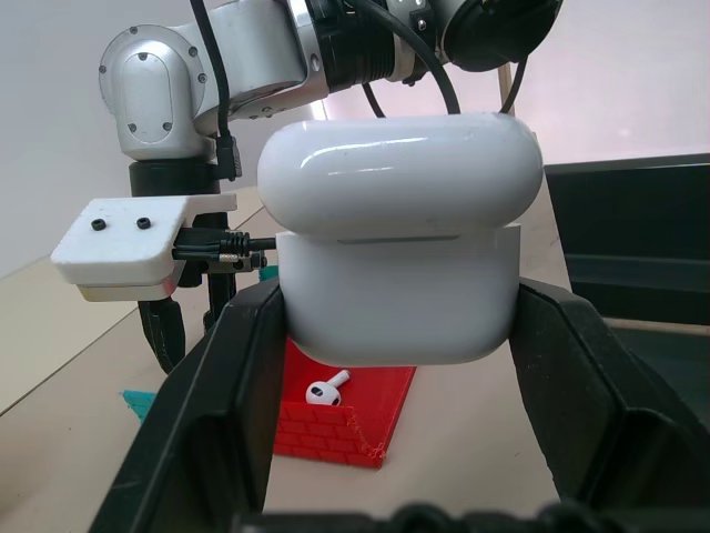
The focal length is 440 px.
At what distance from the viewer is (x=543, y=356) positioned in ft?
0.261

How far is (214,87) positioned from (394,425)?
203 mm

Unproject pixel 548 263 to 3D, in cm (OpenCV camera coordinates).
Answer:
(14.5, -0.4, 32.7)

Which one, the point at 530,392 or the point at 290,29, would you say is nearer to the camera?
the point at 530,392

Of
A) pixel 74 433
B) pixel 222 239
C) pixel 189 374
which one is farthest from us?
pixel 74 433

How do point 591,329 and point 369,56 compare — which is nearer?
point 591,329

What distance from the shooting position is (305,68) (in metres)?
0.245

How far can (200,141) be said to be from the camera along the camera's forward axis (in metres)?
0.248

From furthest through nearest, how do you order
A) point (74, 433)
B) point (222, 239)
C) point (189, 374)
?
point (74, 433)
point (222, 239)
point (189, 374)

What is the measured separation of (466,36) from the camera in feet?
0.795

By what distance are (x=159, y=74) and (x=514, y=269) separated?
0.724 feet

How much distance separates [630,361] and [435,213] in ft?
0.121

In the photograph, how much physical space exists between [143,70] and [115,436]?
215 millimetres

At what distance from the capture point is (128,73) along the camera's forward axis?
0.746 ft

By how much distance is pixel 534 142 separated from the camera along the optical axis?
0.073m

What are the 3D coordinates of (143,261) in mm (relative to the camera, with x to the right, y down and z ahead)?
(-83, -3, 171)

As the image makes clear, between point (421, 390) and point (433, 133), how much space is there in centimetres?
19.0

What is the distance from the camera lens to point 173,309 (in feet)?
0.810

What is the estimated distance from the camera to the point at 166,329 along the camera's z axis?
24.7 cm

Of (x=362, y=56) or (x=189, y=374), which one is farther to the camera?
(x=362, y=56)

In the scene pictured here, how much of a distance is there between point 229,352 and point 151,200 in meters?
0.160

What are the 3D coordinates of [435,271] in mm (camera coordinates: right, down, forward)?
(16, 1, 85)

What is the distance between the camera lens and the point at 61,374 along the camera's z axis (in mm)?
363
